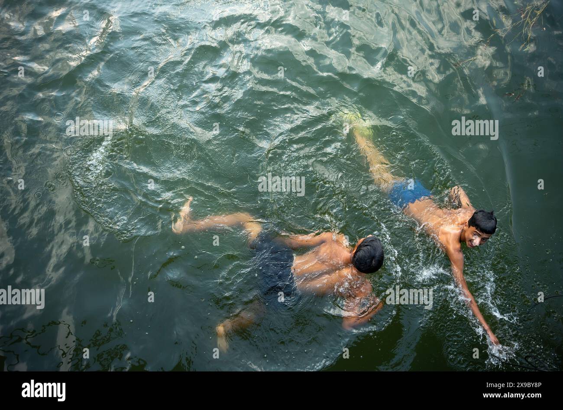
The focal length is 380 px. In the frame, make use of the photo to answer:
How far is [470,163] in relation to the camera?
23.9 feet

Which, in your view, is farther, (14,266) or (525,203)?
(525,203)

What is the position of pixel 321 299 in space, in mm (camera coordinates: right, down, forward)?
(612, 1423, 5672)

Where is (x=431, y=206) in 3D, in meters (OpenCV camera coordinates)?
(2.52, 0.03, 6.30)

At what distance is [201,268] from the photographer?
590cm

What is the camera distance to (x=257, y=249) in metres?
5.84

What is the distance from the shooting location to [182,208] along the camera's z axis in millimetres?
6328

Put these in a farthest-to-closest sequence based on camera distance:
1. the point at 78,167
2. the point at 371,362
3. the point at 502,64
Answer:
the point at 502,64 > the point at 78,167 > the point at 371,362

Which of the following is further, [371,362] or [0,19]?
[0,19]

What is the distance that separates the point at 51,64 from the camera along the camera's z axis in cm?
788

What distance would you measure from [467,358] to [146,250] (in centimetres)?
511

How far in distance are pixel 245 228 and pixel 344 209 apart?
174 cm

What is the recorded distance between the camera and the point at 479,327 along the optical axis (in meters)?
5.62

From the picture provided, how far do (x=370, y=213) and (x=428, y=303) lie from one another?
5.54 ft

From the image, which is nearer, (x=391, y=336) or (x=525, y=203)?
(x=391, y=336)

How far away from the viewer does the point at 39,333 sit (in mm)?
5234

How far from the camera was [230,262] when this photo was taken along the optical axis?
233 inches

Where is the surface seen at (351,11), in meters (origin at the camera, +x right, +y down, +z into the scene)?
(1.65, -4.60, 8.93)

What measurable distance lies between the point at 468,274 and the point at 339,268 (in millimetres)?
2286

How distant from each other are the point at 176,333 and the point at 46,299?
6.60 feet

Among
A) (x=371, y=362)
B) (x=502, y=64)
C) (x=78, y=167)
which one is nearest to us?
(x=371, y=362)

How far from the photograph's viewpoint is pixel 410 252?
20.3 ft

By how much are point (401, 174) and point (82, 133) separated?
5.90m
